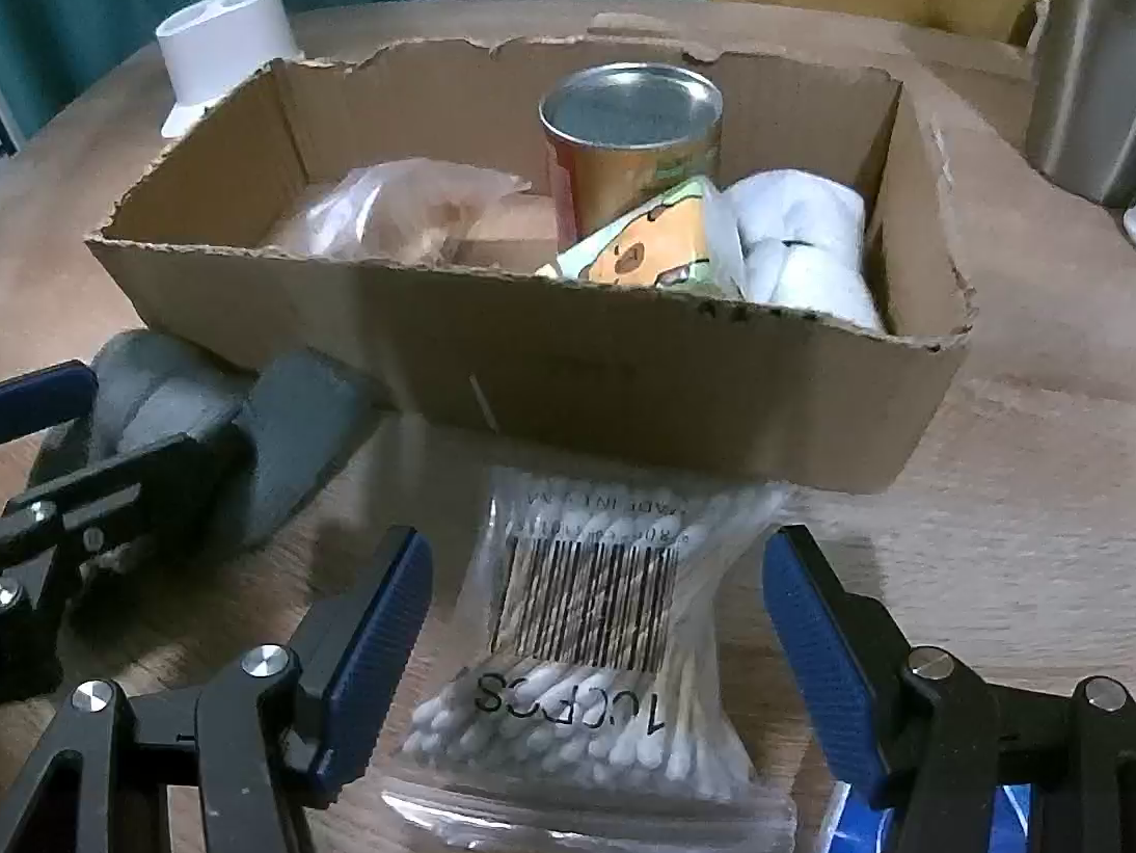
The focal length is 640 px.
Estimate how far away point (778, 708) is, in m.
0.130
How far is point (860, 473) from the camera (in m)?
0.151
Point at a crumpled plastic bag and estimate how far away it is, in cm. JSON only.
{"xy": [388, 210], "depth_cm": 18.9}
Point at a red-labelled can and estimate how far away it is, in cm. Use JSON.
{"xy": [631, 145], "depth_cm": 16.3}
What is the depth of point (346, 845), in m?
0.112
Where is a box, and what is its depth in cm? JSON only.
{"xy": [605, 392], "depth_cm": 14.8}
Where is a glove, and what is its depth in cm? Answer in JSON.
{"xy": [293, 434], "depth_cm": 15.5}
